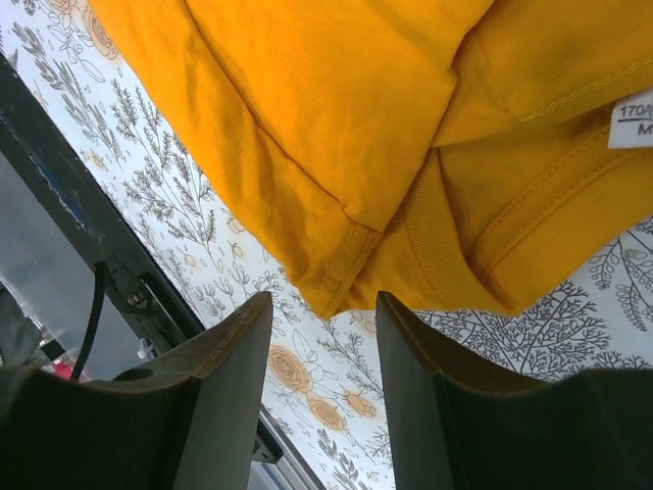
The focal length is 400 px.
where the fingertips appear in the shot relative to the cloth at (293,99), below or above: Below.
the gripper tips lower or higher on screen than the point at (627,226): Lower.
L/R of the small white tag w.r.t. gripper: Right.
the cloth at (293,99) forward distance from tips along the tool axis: 52mm.
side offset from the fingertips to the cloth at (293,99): Left: 11mm.
